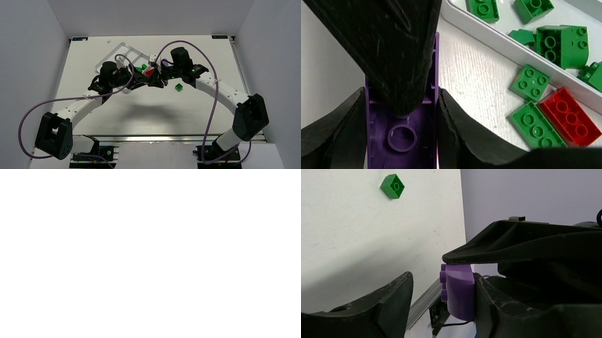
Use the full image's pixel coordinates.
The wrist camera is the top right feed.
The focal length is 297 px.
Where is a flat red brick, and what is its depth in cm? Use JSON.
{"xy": [570, 117], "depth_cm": 32.6}
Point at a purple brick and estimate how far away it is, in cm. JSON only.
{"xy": [400, 150], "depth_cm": 12.8}
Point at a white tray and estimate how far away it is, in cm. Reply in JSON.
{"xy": [477, 25], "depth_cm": 33.2}
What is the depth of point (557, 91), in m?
0.33
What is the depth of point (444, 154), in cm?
10.5
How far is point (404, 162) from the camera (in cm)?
13.4
